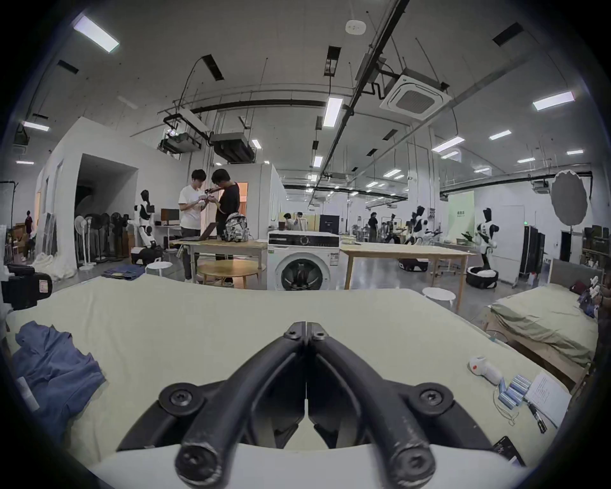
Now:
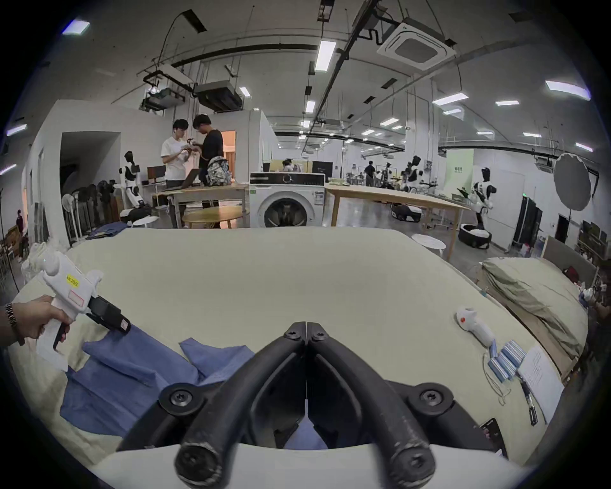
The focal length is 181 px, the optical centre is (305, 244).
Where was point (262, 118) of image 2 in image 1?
[272, 172]
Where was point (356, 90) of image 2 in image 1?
[359, 143]
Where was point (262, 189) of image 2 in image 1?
[280, 250]
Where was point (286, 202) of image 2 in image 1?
[302, 262]
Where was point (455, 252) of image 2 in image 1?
[464, 296]
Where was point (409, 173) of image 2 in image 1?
[414, 224]
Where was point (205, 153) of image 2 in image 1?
[223, 207]
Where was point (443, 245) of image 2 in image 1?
[453, 296]
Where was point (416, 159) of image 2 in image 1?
[420, 209]
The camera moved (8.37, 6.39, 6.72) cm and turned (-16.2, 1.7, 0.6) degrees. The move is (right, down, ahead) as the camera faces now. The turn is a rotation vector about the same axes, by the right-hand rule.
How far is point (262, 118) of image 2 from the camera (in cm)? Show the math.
Match in image 1: (272, 172)
Lens distortion: too large to triangulate
Estimated depth ≈ 531.1 cm
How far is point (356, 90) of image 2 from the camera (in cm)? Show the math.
Match in image 1: (359, 143)
Lens distortion: too large to triangulate
Estimated depth ≈ 613.1 cm
